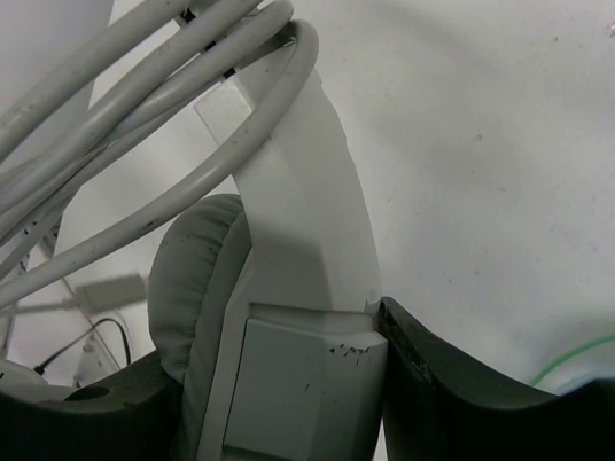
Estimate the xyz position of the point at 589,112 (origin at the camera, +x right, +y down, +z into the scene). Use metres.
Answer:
(0.143, -0.060, 0.226)

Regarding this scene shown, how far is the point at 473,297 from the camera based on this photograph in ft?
0.889

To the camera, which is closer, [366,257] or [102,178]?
[366,257]

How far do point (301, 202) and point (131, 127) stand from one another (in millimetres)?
35

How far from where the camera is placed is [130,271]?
0.517 metres

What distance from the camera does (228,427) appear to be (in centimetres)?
8.6

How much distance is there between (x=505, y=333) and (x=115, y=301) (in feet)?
1.484

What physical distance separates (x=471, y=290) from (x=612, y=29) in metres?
0.153

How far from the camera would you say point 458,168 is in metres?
0.270

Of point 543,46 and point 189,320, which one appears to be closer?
point 189,320

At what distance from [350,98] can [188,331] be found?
24.9cm

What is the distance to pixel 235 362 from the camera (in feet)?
0.287

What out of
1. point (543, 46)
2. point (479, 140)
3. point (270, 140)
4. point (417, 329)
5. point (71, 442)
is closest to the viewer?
point (71, 442)

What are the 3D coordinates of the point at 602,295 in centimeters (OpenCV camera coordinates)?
(15.2, 3.3, 22.9)

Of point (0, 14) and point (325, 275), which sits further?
point (0, 14)

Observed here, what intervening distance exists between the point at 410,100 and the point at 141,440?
266mm

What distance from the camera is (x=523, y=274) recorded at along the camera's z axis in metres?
0.252

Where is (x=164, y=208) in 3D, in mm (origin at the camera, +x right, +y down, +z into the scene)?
(-28, -4, 88)

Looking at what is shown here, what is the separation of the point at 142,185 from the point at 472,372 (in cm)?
46.0

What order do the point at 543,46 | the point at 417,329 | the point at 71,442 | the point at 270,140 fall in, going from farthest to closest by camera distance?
the point at 543,46
the point at 417,329
the point at 270,140
the point at 71,442

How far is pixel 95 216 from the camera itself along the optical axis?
0.557 m

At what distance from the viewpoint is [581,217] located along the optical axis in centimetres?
23.2

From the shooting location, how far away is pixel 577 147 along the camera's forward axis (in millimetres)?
230
